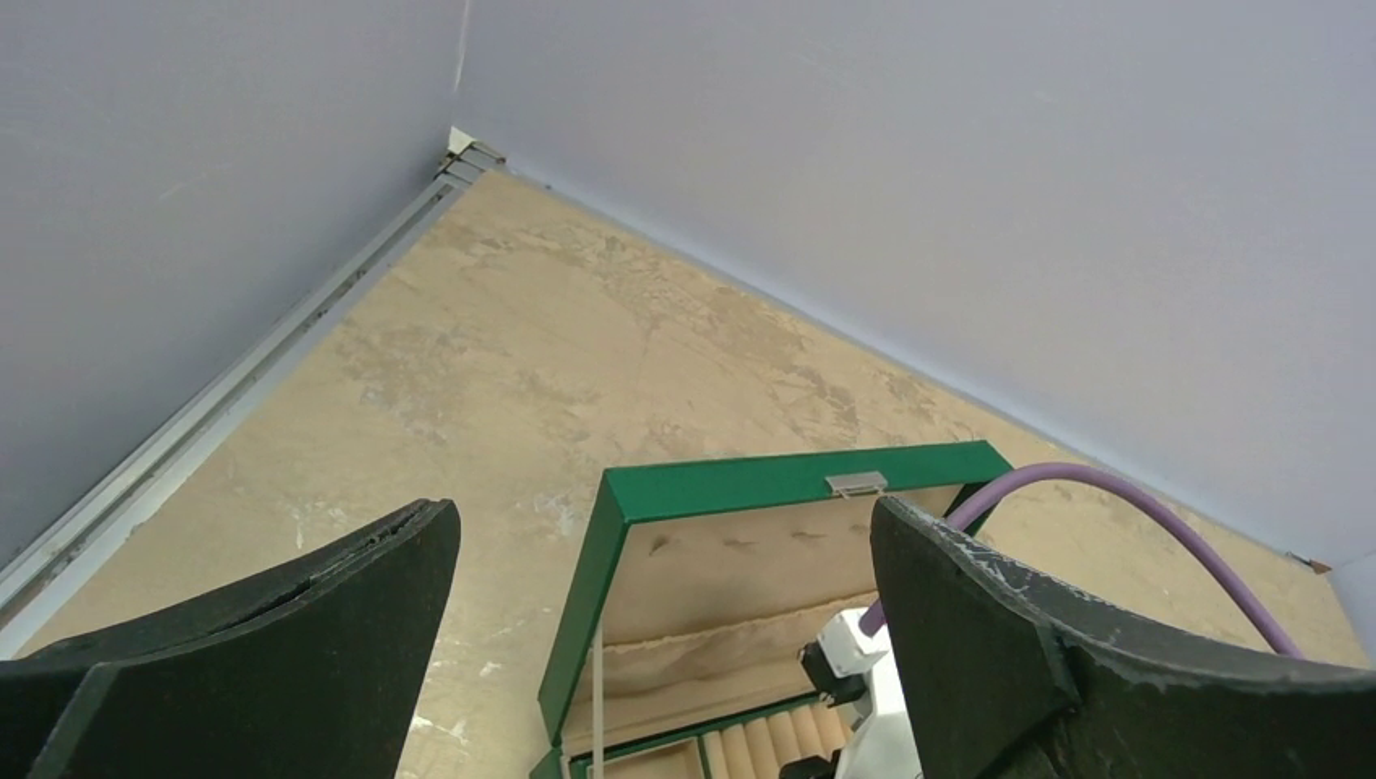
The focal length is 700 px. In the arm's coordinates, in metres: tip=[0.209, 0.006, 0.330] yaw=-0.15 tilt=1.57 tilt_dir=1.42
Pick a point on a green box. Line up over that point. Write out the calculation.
Green box: at (724, 559)
Where the gripper would land: below the picture
Gap right in the picture ≈ 0.081 m
Gap up in the picture ≈ 0.083 m
Picture right, in the arm's axes = (cos(yaw), sin(yaw)) = (cos(-0.15), sin(-0.15)) = (0.989, -0.149)
Picture up, in the arm's axes = (-sin(yaw), cos(yaw)) = (0.149, 0.989)
Move = gap right × picture right + gap up × picture up = 0.081 × (0.989, -0.149) + 0.083 × (0.149, 0.989) = (0.092, 0.070) m
Target = tip + move = (0.209, 0.006) + (0.092, 0.070) = (0.301, 0.076) m
Distance to move = √(0.092² + 0.070²) = 0.116 m
Already lined up (within 0.02 m)? 0.116 ≥ 0.02, so no
